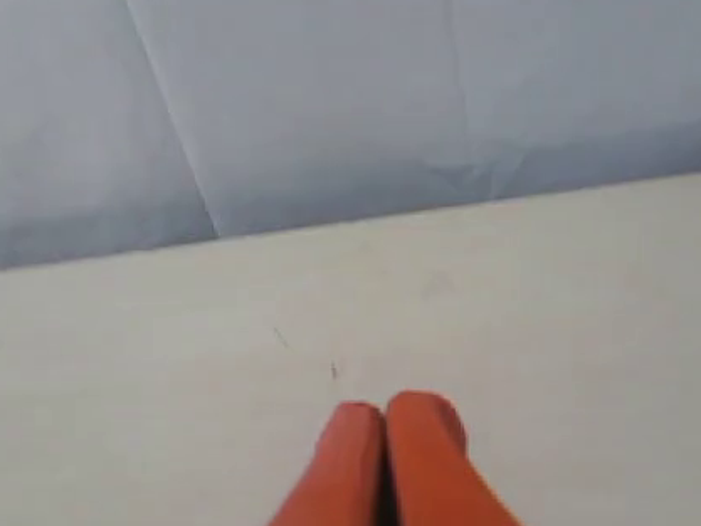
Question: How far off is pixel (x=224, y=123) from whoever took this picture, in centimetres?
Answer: Maybe 68.6cm.

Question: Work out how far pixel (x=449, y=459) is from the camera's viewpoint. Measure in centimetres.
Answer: Looks like 9.6cm.

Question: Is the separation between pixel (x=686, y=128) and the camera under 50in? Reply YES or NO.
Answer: YES

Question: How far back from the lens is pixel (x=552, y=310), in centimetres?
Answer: Approximately 56.6cm.

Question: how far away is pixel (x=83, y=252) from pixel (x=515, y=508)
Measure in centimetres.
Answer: It comes to 48.3cm.

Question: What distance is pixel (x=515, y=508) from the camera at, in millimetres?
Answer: Pixel (x=515, y=508) sits about 446mm away.

